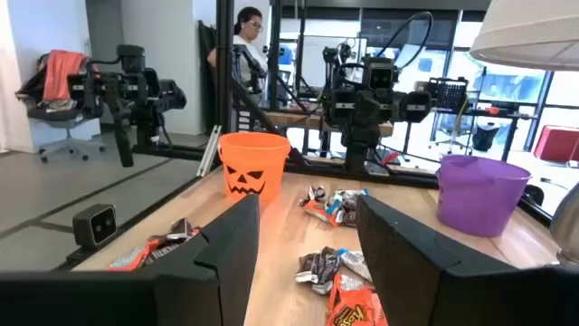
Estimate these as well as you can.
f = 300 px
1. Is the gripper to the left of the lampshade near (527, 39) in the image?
Yes
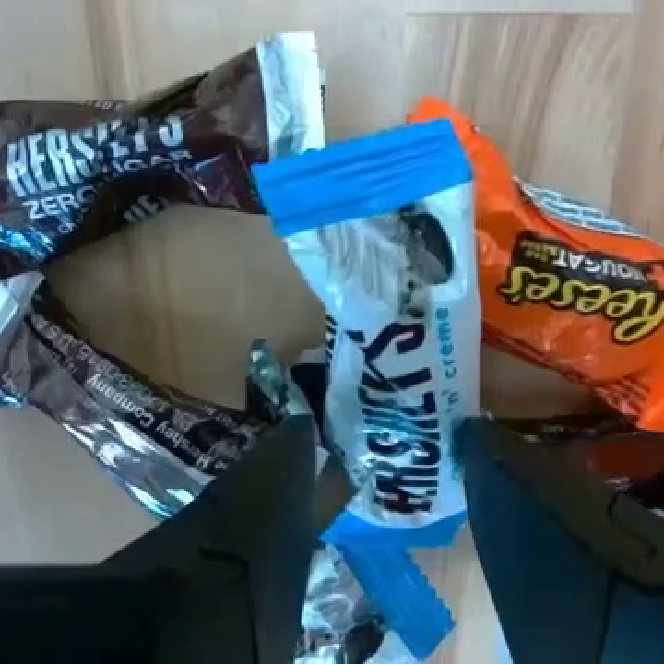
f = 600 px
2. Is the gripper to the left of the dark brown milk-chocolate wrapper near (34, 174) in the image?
No
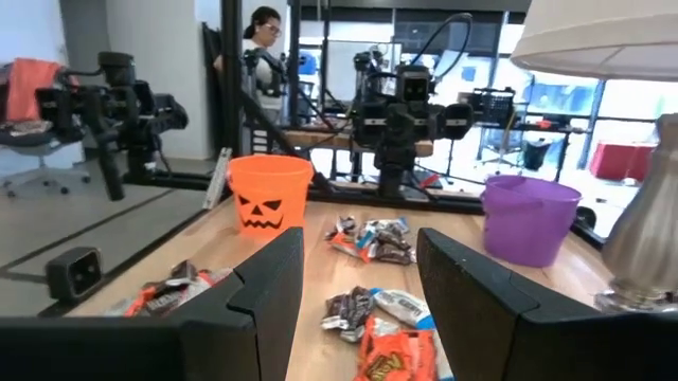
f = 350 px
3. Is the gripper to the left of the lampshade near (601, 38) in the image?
Yes
